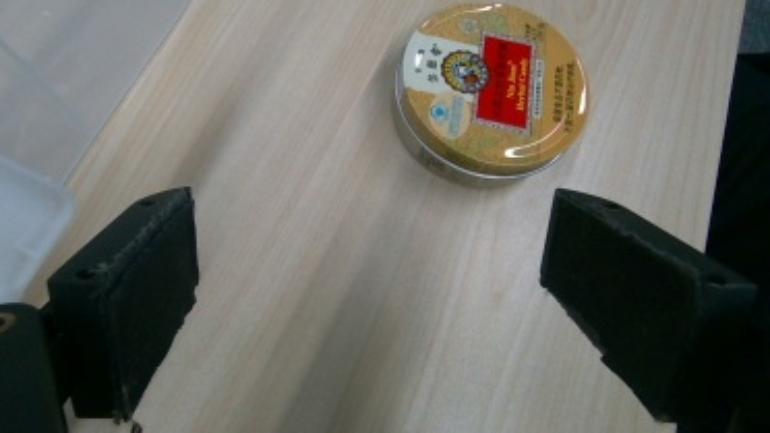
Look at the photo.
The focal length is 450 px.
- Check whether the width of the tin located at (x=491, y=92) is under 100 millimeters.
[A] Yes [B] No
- A
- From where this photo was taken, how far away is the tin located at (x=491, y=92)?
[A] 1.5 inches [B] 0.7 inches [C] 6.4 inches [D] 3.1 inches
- C
